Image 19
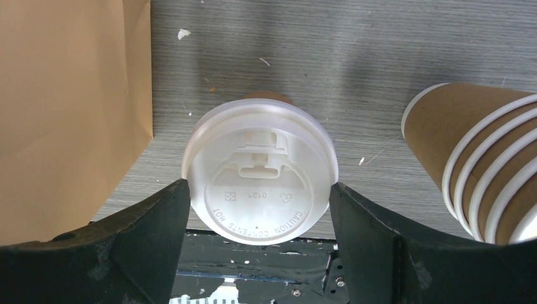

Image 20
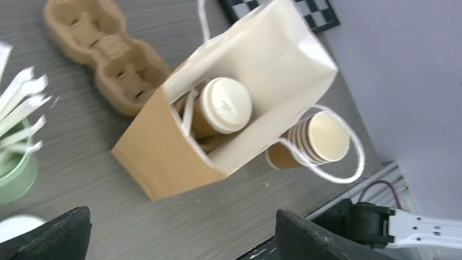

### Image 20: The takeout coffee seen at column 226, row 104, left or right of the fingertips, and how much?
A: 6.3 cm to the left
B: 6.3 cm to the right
B

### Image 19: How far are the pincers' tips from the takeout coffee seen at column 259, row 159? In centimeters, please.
2.1 cm

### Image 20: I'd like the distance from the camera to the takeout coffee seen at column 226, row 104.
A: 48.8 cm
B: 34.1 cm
A

